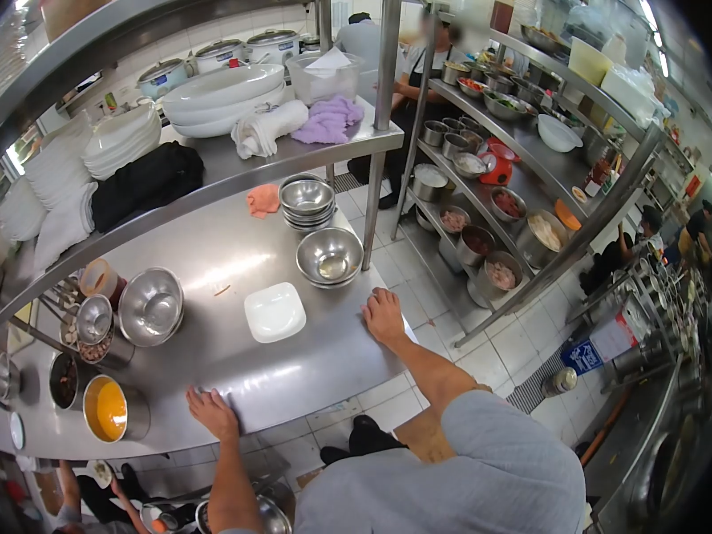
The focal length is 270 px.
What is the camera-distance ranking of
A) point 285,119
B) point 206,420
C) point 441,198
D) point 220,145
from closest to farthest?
1. point 285,119
2. point 220,145
3. point 206,420
4. point 441,198

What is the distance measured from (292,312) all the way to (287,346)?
103 millimetres

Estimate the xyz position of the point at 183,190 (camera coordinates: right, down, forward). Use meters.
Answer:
(-0.234, -0.106, 0.308)

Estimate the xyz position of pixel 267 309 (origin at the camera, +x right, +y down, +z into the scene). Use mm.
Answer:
(-230, 112, 677)

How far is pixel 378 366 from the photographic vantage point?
0.647 metres

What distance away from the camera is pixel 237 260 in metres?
0.832

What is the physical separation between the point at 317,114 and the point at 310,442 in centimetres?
153.6

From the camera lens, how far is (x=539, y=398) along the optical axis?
1434mm

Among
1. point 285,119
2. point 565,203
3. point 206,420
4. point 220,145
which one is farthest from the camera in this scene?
point 565,203

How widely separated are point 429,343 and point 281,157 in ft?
4.953

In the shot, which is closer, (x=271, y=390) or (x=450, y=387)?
(x=450, y=387)

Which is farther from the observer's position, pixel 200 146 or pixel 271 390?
pixel 271 390

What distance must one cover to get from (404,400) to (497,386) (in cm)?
73.3

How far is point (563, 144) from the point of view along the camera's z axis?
712 millimetres

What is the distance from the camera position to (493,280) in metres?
1.117

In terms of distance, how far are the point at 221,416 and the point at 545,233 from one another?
116.0 centimetres

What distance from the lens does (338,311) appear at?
0.747 meters

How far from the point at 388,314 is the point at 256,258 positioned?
1.492 feet

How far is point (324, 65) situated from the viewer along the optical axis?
0.425 metres

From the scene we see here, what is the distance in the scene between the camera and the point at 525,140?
801 millimetres

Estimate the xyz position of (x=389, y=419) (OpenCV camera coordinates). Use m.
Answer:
(0.191, 0.825, 1.306)

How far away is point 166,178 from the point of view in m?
0.290

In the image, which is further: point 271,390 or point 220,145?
point 271,390
